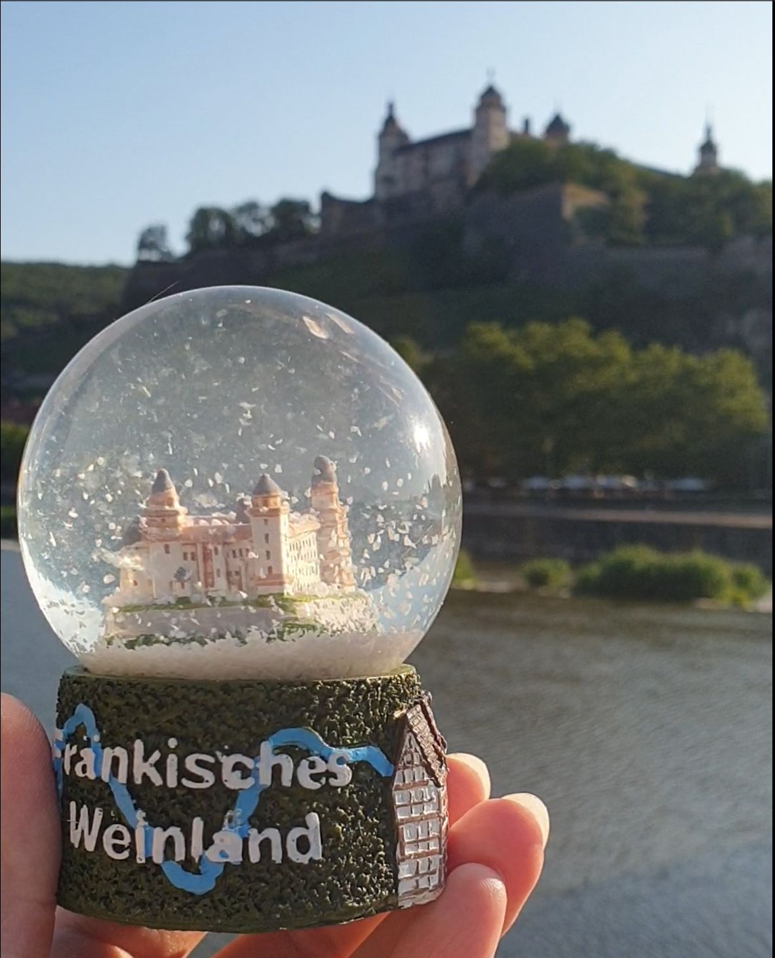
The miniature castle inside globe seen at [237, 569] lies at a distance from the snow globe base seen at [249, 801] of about 3 centimetres.
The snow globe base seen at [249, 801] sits 24 centimetres from the camera.
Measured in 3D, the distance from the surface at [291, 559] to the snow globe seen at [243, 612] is 1 centimetre.
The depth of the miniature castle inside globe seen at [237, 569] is 25 centimetres.
